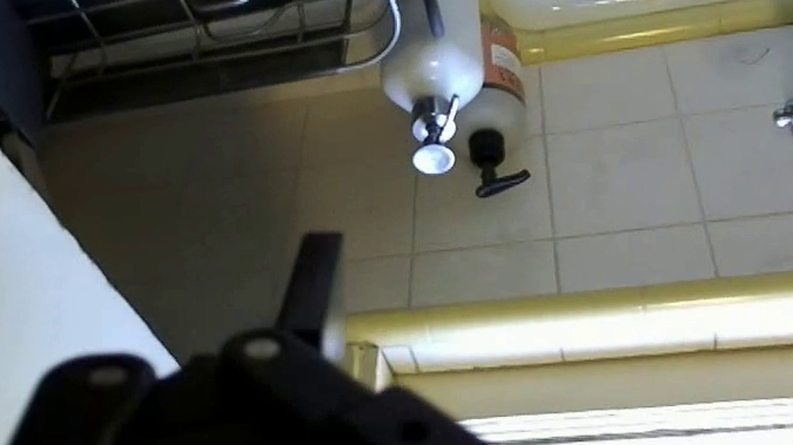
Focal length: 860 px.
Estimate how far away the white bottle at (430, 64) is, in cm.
62.9
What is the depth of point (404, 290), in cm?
64.3
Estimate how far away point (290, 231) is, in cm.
70.4
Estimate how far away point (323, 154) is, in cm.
75.2
